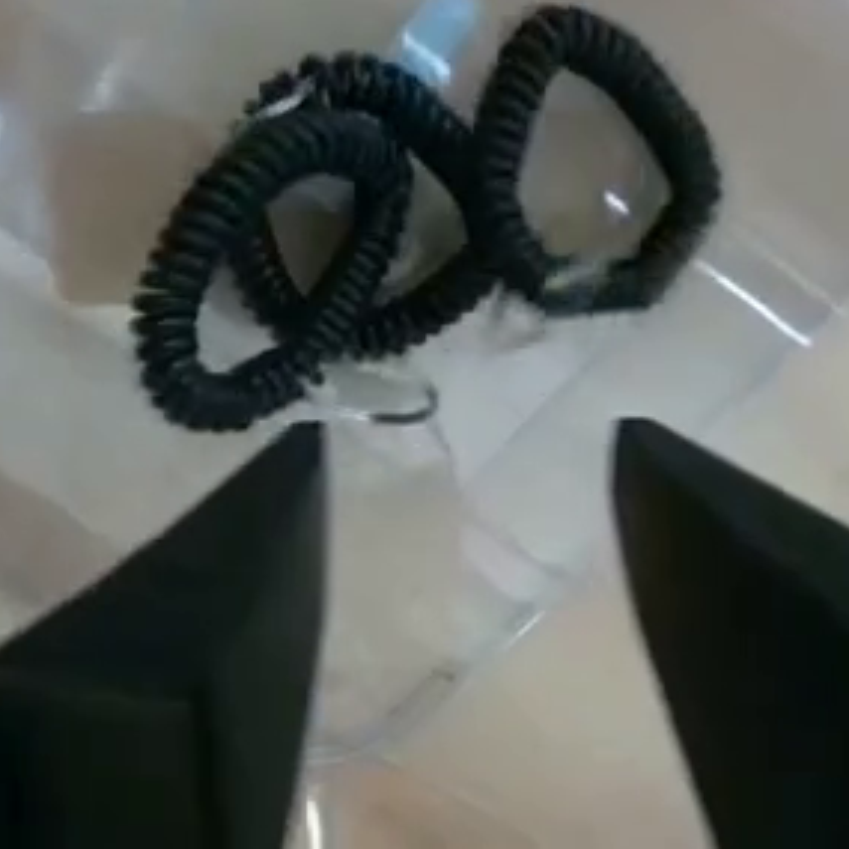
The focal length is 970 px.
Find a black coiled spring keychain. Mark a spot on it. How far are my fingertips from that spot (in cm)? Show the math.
Where the fingertips would meet: at (490, 474), depth ≈ 10.9 cm
Black coiled spring keychain: at (364, 120), depth ≈ 15.5 cm
Ahead = object depth − fingertip depth = 15.5 − 10.9 = 4.6 cm
Right of the fingertips ≈ -1.6 cm
Down from the fingertips ≈ -4.9 cm
Straight-line distance = √(ahead² + right² + down²) = √(4.6² + (-1.6)² + (-4.9)²) = 6.9 cm
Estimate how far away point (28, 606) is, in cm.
19.3
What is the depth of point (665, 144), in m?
0.167
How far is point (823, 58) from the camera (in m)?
0.178
